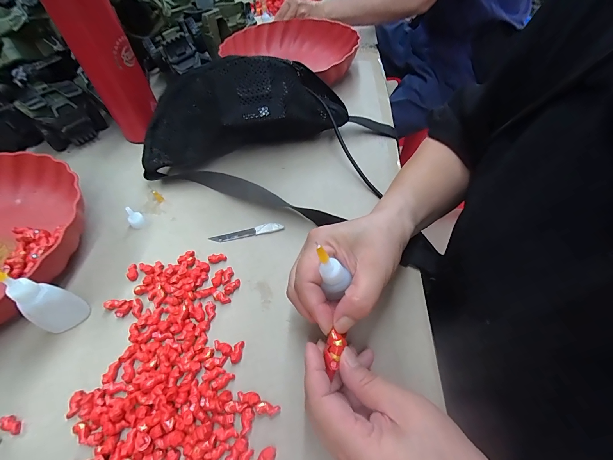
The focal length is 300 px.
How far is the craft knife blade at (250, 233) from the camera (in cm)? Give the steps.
Edges: (209, 240), (283, 225)
Real size ≈ 8.3 cm
Apparent size = √((283 − 209)² + (240 − 225)²) = 76 px
Depth = focal length × real size ÷ apparent size = 300 × 8.3 ÷ 76 = 32.8 cm
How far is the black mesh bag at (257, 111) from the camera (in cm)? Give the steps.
Edges: (141, 159), (344, 103)
Real size ≈ 26.3 cm
Apparent size = √((344 − 141)² + (159 − 103)²) = 211 px
Depth = focal length × real size ÷ apparent size = 300 × 26.3 ÷ 211 = 37.4 cm
